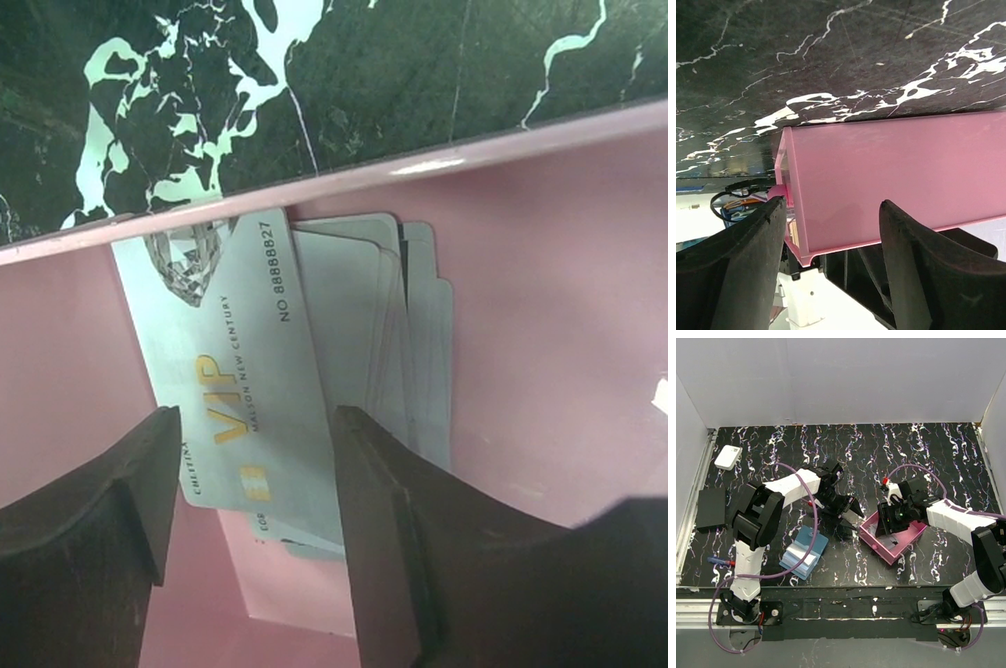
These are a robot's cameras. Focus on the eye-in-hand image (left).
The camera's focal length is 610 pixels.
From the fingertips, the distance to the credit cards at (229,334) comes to 32 millimeters.
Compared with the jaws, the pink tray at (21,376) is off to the left.
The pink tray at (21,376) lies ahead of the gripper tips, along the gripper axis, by 14 millimeters.
